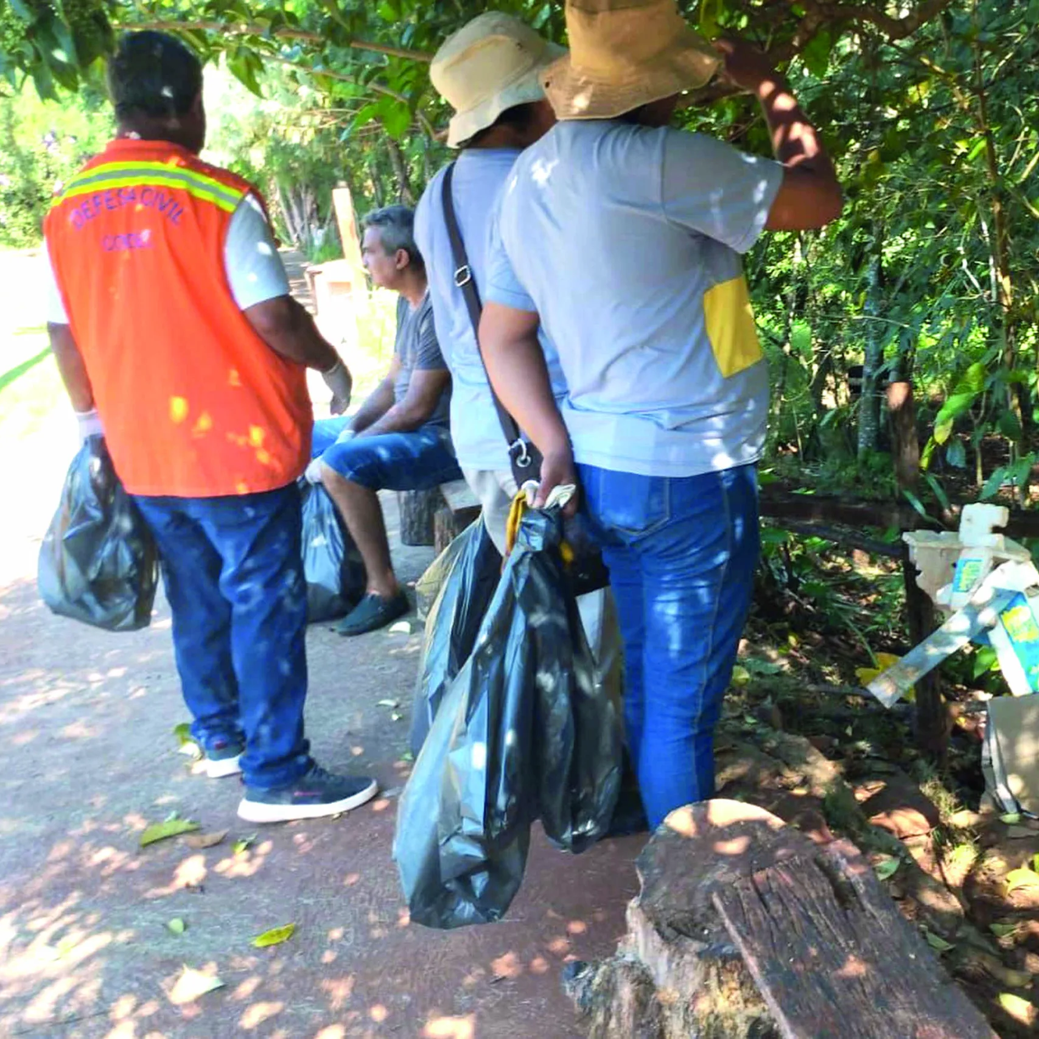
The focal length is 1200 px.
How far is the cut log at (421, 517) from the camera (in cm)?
539.1
